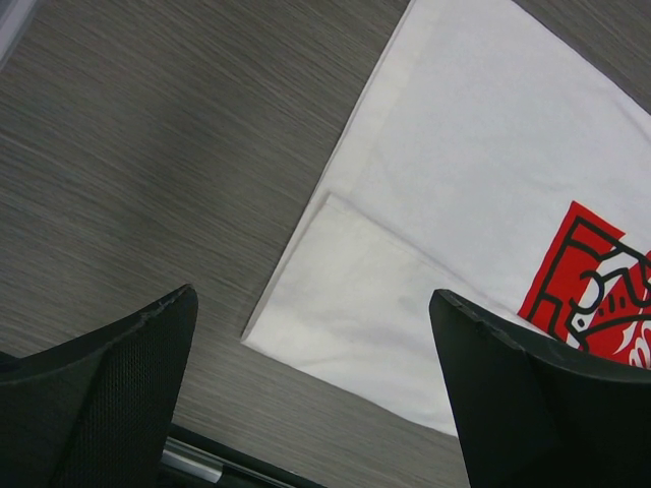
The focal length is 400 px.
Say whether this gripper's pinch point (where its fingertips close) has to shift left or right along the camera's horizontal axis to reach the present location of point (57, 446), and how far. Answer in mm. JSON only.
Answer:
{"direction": "left", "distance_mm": 43}

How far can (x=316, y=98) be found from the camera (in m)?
0.32

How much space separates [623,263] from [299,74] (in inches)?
14.01

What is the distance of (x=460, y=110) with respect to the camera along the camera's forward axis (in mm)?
342

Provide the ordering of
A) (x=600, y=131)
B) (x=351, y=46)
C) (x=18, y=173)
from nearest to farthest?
1. (x=18, y=173)
2. (x=351, y=46)
3. (x=600, y=131)

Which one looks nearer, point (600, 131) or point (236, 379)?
point (236, 379)

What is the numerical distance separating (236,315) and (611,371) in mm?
276

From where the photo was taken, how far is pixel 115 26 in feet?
0.93

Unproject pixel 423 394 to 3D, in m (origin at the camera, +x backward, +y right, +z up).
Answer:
(-0.353, 0.086, -0.132)

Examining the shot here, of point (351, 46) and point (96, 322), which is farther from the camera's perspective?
point (351, 46)

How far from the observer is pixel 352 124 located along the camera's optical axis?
324 mm

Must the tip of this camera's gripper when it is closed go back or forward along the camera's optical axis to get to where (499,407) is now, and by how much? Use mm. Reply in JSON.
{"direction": "back", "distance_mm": 55}

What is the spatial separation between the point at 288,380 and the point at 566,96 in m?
0.36

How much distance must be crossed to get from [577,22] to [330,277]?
0.32 metres

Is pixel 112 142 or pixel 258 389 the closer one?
pixel 112 142

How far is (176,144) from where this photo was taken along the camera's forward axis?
11.71 inches

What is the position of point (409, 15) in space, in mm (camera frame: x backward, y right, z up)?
(-328, 69, 191)

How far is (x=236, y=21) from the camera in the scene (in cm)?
30.1

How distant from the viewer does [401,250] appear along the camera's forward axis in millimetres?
339

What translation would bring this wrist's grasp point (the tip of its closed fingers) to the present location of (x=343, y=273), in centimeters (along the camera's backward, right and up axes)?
(-18.1, 1.7, -0.5)

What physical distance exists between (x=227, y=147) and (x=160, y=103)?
0.188 ft

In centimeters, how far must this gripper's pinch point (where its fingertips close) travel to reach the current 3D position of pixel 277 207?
17.7

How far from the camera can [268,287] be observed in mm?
319

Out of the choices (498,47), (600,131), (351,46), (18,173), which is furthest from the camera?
(600,131)

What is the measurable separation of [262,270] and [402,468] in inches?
8.60

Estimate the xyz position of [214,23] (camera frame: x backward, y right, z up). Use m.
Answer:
(-0.297, -0.084, 0.167)

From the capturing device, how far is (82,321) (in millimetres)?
292
